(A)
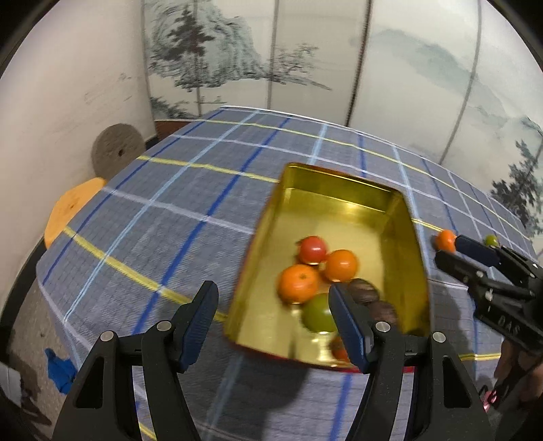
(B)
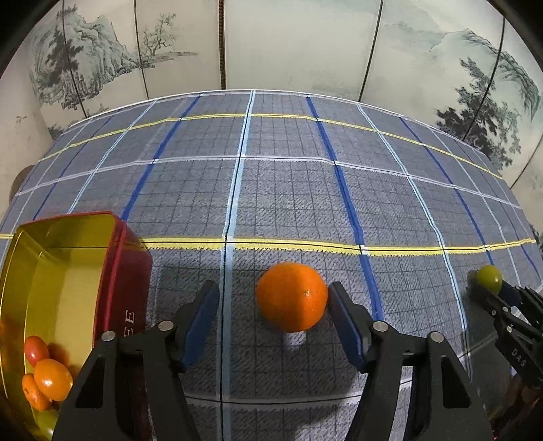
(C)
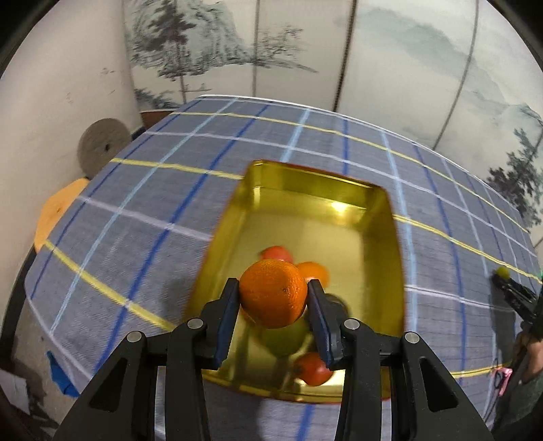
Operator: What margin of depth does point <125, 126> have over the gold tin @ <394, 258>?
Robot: 0.936 m
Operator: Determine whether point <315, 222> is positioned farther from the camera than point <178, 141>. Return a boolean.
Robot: false
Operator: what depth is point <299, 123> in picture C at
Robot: 0.423 m
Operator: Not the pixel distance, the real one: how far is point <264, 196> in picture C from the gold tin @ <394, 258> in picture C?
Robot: 0.177 m
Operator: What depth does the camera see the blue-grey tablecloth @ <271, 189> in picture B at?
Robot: 0.186 m
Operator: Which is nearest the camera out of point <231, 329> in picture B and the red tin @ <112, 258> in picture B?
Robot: the red tin @ <112, 258> in picture B
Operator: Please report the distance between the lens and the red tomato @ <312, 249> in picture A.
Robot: 0.211 m
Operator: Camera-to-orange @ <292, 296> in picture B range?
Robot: 0.101 m
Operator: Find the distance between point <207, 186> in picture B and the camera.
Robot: 0.185 m
